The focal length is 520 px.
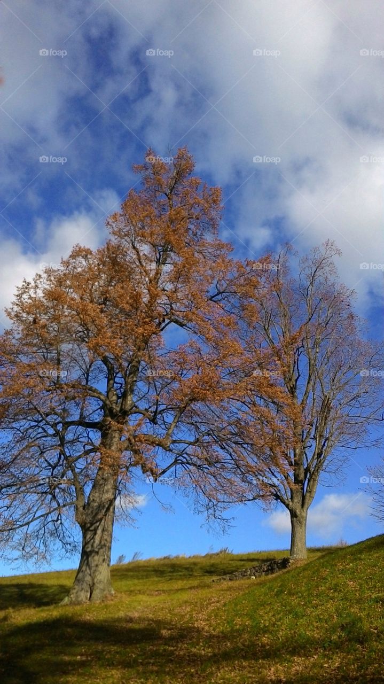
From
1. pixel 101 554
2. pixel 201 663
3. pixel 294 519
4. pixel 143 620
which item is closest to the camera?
pixel 201 663

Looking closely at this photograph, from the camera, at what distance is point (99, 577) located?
20172 mm

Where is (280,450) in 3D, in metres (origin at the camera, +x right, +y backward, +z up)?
(3.59, -21.30, -4.42)

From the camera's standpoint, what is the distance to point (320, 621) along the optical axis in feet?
42.9

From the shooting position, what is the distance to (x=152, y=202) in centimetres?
2572

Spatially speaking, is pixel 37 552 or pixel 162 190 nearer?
pixel 37 552

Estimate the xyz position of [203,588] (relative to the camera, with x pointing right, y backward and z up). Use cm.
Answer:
(50, -2309, -1086)

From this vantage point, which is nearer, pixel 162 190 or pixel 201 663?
pixel 201 663

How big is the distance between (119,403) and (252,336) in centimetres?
693

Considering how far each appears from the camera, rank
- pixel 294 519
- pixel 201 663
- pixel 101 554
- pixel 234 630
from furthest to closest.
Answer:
pixel 294 519 → pixel 101 554 → pixel 234 630 → pixel 201 663

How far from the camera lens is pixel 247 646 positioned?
42.9 ft

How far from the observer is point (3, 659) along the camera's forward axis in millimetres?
14094

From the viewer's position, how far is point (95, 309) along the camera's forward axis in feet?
65.2

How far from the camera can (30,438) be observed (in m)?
21.1

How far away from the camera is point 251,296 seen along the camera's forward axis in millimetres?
24156

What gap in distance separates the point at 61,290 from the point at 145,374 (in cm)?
468

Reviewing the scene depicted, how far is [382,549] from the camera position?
1711 centimetres

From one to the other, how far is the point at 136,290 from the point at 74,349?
13.0ft

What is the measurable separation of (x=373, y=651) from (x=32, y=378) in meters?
14.0

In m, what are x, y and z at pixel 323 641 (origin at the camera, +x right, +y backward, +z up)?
(3.02, -12.03, -6.88)

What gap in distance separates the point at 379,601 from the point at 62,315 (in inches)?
568

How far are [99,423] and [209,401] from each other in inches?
235

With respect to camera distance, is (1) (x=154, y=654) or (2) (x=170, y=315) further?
(2) (x=170, y=315)
